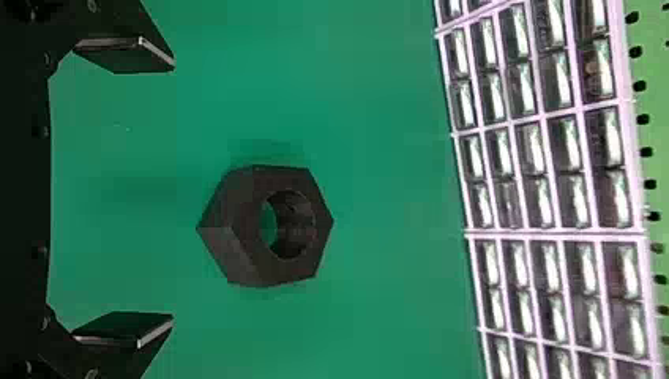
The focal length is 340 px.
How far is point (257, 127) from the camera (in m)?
0.299
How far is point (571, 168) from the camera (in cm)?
45.0
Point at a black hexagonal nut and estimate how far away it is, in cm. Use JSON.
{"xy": [242, 236], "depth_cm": 22.2}
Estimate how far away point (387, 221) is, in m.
0.420
